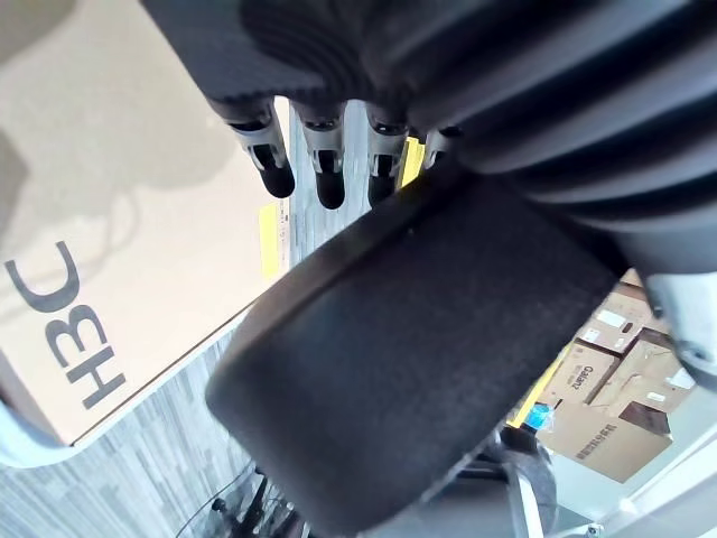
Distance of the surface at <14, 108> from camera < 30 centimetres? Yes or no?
yes
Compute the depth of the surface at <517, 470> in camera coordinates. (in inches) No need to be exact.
Close to 6 inches.
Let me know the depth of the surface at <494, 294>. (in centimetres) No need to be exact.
It's about 7 centimetres away.
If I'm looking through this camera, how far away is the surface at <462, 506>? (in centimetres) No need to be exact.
I'd say 15 centimetres.
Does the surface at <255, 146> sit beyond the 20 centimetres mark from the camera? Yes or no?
no
